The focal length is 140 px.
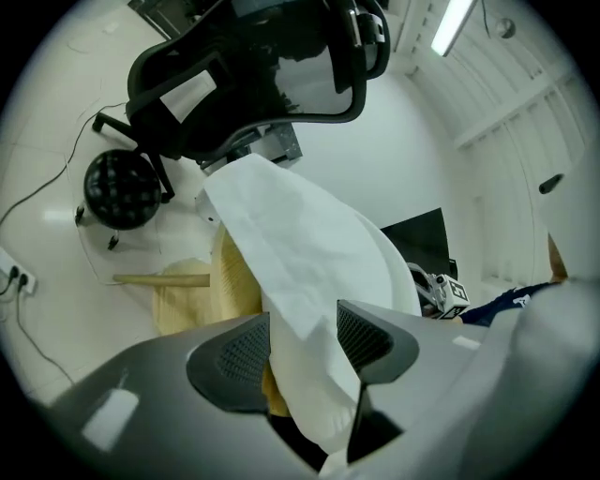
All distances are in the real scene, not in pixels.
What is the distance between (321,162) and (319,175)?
0.463 ft

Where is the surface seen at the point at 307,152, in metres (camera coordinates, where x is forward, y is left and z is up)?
(1.321, -0.050, 0.853)

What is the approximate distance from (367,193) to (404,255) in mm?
694

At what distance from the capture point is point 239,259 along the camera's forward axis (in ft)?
0.521

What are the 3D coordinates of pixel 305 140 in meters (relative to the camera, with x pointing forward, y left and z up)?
(1.316, -0.031, 1.003)

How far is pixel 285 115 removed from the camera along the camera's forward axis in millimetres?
365

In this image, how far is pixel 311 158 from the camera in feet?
4.323

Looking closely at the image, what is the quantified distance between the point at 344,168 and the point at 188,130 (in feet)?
4.210

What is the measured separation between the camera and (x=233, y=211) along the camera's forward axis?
134 millimetres

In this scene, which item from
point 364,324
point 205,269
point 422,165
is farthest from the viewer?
point 422,165

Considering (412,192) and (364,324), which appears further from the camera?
(412,192)

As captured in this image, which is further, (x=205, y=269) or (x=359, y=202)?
(x=359, y=202)

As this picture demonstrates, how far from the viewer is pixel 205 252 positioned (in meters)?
0.856

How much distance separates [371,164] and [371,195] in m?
0.321

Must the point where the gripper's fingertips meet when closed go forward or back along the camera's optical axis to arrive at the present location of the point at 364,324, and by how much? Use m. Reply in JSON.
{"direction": "back", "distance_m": 0.045}

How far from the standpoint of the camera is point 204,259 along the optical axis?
830 mm

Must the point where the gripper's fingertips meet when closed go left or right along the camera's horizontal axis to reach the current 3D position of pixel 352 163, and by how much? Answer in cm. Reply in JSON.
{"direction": "right", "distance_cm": 49.2}

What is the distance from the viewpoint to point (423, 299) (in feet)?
0.685

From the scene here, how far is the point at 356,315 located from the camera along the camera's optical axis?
0.238 feet

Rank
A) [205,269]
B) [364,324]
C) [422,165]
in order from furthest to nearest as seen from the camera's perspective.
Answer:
[422,165]
[205,269]
[364,324]

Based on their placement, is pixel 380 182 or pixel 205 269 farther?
pixel 380 182

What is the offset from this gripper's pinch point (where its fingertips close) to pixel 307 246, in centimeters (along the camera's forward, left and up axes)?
(1.7, 0.3, 4.4)

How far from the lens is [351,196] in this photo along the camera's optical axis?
1.285m

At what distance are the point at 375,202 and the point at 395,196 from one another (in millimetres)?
224

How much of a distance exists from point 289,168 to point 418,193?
1.357 meters

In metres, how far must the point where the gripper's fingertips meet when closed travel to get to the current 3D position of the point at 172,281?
0.424

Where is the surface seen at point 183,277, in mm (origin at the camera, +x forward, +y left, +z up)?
(314, 325, -113)
